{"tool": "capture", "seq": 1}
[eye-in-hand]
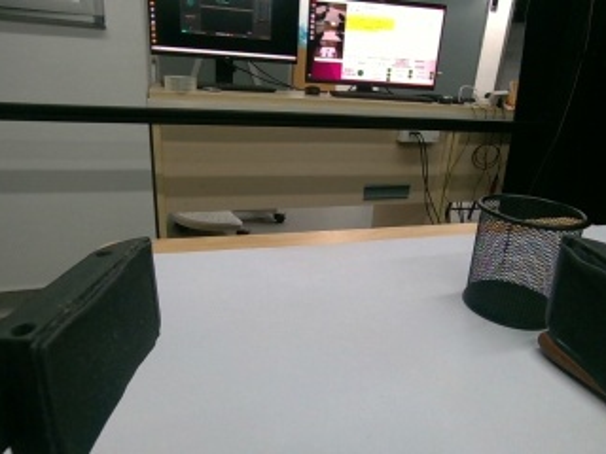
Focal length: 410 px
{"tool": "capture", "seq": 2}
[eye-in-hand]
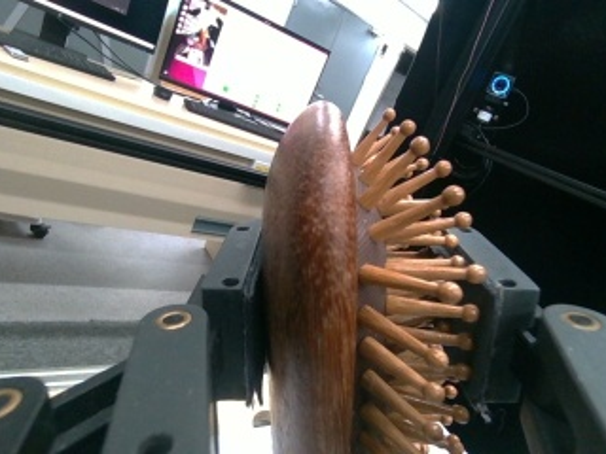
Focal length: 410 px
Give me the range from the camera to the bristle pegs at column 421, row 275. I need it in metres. roughly 0.09 m
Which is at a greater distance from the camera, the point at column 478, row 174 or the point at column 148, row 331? the point at column 478, row 174
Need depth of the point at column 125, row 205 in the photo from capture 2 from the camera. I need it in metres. roughly 1.34 m
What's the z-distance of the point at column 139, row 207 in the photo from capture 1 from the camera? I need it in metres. roughly 1.41 m
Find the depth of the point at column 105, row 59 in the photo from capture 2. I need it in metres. roughly 1.59 m
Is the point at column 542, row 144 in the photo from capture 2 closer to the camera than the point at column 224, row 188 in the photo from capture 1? yep
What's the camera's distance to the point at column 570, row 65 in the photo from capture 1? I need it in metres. roughly 1.34 m
